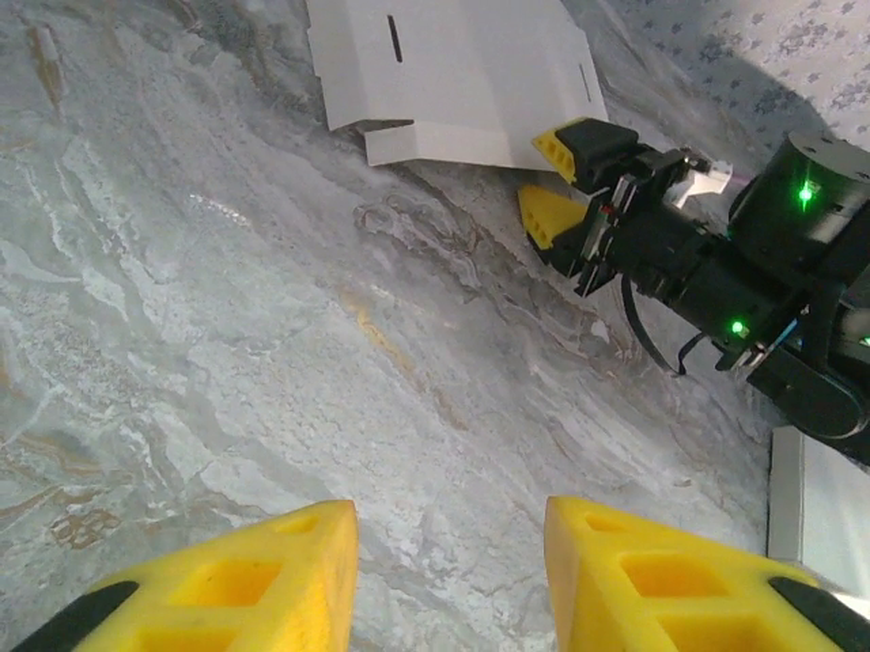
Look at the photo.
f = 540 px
> For alignment with the paper box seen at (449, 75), how should the TCP move sideways and vertically in the tool frame? In centimetres, please. Answer in JSON. Count right and up as positive.
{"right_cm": 0.0, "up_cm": 7.0}
> Tell me the distance from the viewpoint to the paper box. In centimetres, please. Answer in JSON.
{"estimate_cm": 39.3}
